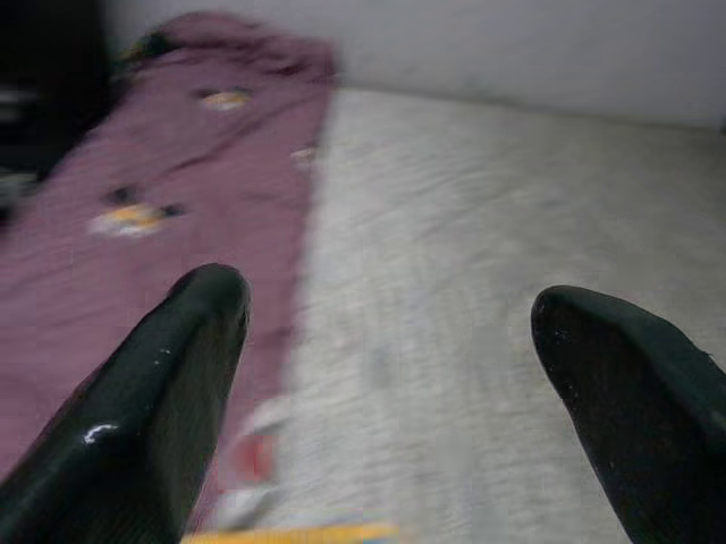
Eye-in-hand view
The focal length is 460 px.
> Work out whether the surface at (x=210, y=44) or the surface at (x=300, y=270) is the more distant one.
Farther: the surface at (x=210, y=44)
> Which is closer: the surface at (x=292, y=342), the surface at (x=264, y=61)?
The surface at (x=292, y=342) sits closer.
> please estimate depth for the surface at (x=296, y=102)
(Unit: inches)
I'd say 40.4 inches.
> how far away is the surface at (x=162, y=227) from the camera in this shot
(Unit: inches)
The surface at (x=162, y=227) sits about 26.0 inches away.
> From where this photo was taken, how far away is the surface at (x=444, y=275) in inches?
Roughly 27.1 inches from the viewpoint.
